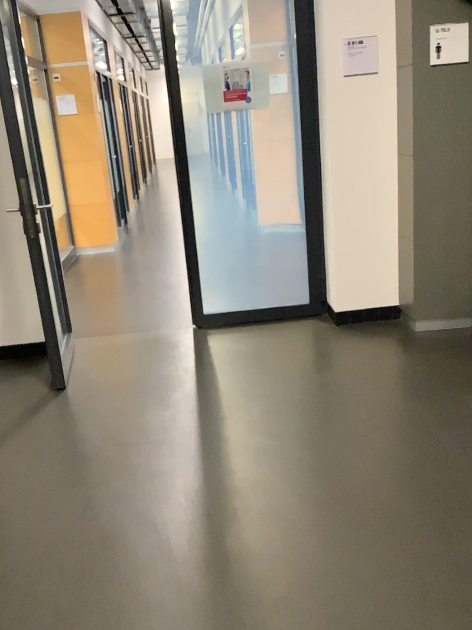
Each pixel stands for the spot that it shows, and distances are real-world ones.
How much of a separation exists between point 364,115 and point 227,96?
34.7 inches

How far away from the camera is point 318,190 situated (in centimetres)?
449

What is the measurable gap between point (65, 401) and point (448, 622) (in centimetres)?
242

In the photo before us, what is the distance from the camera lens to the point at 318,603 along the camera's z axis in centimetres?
209

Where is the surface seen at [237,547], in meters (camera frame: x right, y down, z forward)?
(0.01, 0.81, 2.39)

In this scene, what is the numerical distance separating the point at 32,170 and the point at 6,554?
209cm

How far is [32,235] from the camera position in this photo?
146 inches

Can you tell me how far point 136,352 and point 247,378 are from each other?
0.92 metres

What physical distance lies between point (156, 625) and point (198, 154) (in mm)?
3281

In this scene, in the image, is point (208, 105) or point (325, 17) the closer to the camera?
point (325, 17)

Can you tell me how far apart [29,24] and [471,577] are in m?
3.83

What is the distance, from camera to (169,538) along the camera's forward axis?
2.47 m

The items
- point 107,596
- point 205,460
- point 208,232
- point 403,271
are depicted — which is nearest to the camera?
point 107,596

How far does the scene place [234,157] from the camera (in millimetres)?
4628

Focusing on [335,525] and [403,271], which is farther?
[403,271]

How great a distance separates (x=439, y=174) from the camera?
13.5 ft

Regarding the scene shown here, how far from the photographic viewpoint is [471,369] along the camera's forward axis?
12.4 ft

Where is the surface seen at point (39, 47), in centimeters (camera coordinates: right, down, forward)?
(-123, -168, 430)

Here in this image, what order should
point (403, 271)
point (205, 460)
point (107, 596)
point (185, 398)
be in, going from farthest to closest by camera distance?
1. point (403, 271)
2. point (185, 398)
3. point (205, 460)
4. point (107, 596)

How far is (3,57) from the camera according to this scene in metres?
3.83

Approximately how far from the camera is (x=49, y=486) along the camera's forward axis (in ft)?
9.52

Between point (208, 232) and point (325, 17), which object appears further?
point (208, 232)

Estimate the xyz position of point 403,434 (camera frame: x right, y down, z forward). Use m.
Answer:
(0.75, 0.53, 3.11)
